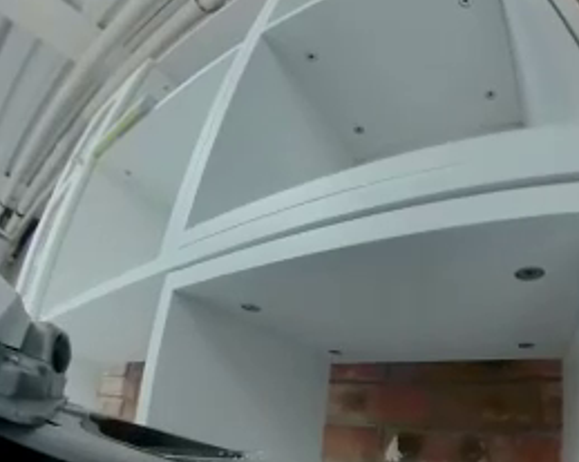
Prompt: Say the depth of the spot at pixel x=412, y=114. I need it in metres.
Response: It's about 0.468 m away.

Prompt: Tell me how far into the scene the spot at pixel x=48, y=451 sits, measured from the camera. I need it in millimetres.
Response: 72 mm, roughly.

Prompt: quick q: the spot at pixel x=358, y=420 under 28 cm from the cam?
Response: No

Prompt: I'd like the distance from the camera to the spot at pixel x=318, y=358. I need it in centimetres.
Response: Approximately 35.6 cm.

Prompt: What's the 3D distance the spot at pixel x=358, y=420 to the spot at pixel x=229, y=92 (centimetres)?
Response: I'd say 42.1 cm.

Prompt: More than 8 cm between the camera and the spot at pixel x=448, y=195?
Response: Yes

